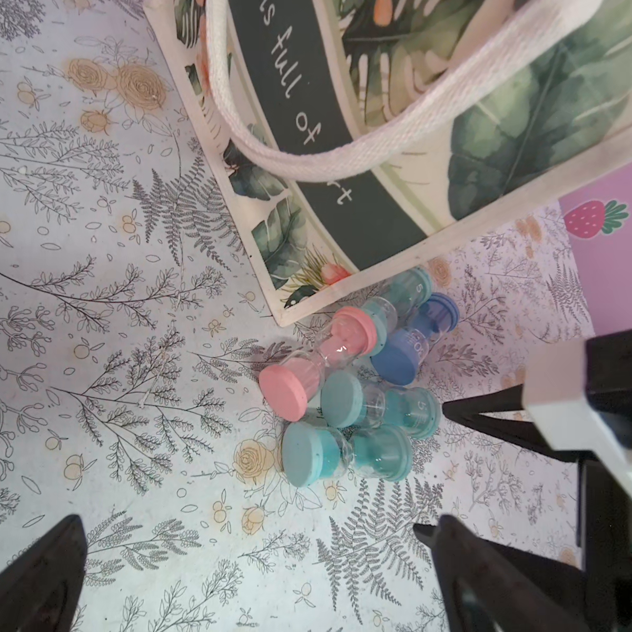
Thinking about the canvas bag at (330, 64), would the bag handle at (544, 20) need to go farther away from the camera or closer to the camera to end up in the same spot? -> farther
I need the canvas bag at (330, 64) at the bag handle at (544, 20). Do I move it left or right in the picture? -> right
